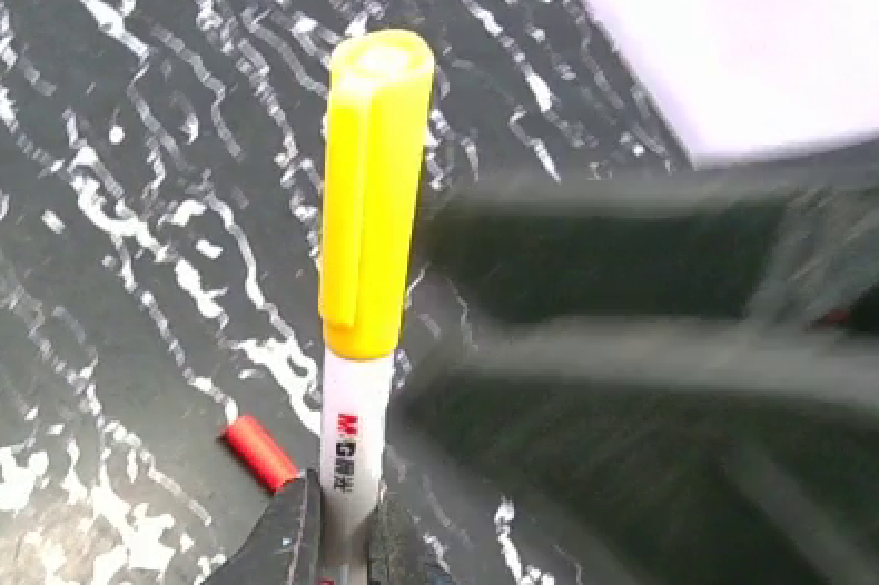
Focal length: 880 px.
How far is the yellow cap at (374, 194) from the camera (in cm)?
10.6
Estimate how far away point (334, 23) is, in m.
0.50
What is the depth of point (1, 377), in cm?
33.3
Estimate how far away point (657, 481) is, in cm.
9.8
